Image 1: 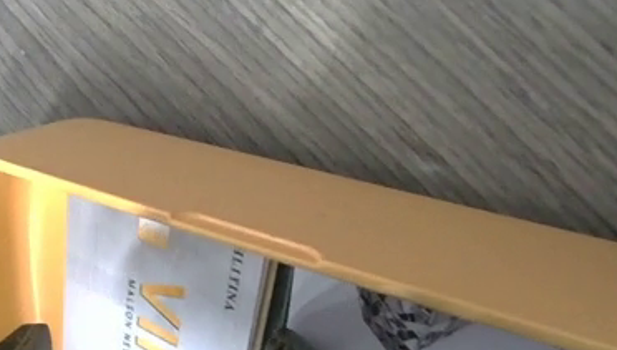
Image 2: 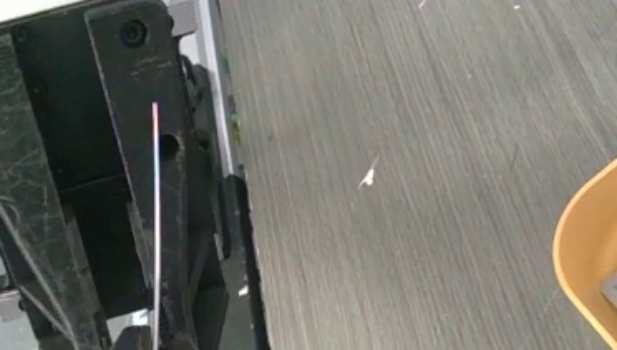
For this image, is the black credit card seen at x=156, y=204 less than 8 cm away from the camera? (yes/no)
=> no
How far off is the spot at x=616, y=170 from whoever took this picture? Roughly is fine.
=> approx. 33 cm
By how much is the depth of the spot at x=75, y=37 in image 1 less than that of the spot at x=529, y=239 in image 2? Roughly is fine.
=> 23 cm
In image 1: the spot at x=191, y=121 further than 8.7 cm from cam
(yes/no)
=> yes
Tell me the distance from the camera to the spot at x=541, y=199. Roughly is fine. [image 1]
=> approx. 13 cm
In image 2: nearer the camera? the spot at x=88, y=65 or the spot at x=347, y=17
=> the spot at x=88, y=65
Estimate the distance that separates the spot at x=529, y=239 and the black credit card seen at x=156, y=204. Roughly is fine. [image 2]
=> approx. 25 cm
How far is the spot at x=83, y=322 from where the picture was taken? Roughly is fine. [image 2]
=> approx. 17 cm
